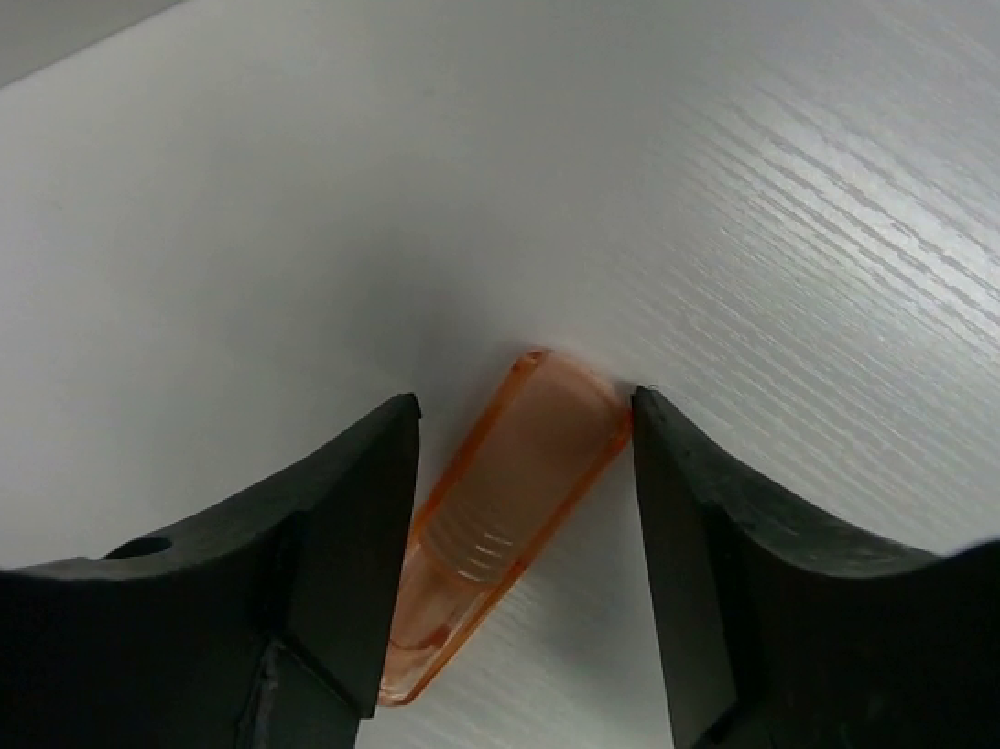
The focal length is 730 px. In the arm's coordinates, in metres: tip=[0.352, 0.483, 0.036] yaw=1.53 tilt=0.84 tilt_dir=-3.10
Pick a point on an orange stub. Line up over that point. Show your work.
Orange stub: at (555, 423)
Where the gripper would land: (524, 407)
Offset right in the picture: about 0.006 m
Offset up in the picture: about -0.004 m
Picture right, in the arm's axes = (cos(yaw), sin(yaw)) = (cos(1.53), sin(1.53)) = (0.041, 0.999)
Picture up, in the arm's axes = (-sin(yaw), cos(yaw)) = (-0.999, 0.041)
Move = offset right * picture right + offset up * picture up = 0.006 * (0.041, 0.999) + (-0.004) * (-0.999, 0.041) = (0.004, 0.006) m
Target = tip + move = (0.352, 0.483) + (0.004, 0.006) = (0.356, 0.489) m
Length of the move = sqrt(0.004^2 + 0.006^2) = 0.007 m
Lined up before moving (within 0.02 m)? 0.007 < 0.02, so yes
